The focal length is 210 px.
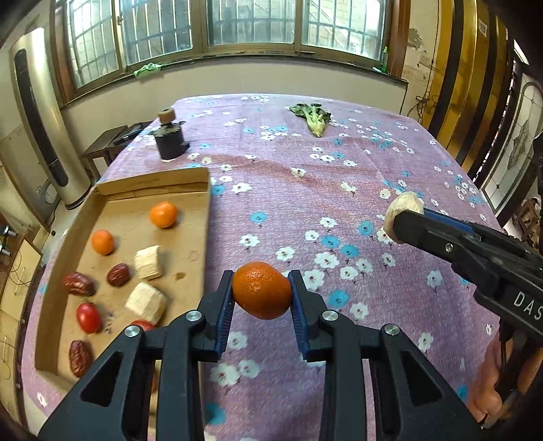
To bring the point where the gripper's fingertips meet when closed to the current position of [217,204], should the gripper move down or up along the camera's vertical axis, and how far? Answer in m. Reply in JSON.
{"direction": "up", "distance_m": 0.059}

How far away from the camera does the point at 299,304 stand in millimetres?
89

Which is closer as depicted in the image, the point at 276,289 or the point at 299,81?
the point at 276,289

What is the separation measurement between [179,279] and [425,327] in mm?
284

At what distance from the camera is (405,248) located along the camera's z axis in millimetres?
230

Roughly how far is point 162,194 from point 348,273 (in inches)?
10.92

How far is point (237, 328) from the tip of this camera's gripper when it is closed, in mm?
81

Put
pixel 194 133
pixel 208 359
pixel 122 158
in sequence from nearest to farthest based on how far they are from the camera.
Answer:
pixel 208 359 → pixel 122 158 → pixel 194 133

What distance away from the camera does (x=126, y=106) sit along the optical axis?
1144 millimetres

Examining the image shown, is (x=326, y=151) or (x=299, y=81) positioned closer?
(x=326, y=151)

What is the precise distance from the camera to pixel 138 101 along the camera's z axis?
3.714ft

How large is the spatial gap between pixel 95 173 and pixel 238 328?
1659mm

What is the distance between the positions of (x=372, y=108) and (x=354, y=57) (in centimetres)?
78.1

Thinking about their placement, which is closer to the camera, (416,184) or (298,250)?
(298,250)

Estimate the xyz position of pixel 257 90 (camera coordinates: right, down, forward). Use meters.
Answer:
(-0.026, -0.834, 1.131)

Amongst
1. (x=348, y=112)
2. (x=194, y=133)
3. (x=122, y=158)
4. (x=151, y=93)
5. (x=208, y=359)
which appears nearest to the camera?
(x=208, y=359)

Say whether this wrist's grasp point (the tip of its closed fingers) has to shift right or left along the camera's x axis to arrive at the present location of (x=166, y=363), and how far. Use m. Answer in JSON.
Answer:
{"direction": "left", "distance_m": 0.031}

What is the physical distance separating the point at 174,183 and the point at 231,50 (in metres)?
1.299

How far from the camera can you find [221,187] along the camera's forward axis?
0.305m

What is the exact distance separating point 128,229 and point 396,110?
1660 millimetres

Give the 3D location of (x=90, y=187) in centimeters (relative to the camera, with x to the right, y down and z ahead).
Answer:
(-162.2, -33.1, 147.1)

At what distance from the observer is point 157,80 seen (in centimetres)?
103.8

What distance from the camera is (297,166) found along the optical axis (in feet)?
1.065

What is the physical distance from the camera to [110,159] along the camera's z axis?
1.102 meters

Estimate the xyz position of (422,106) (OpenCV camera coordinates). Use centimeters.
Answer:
(116.8, -84.6, 100.0)

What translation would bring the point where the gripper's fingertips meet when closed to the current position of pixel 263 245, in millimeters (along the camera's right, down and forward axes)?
(3, -8, 109)

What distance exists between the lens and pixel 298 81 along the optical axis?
107.2cm
